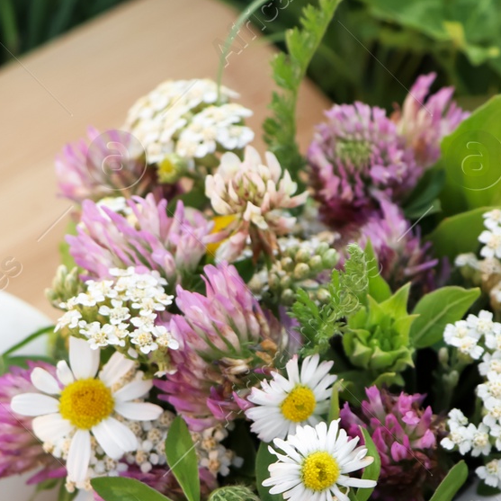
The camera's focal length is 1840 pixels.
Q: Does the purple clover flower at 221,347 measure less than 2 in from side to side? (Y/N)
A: Y
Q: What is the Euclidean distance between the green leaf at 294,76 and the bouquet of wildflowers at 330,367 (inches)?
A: roughly 2.4 in
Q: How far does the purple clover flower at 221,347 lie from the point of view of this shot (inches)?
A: Somewhere near 13.3 in.
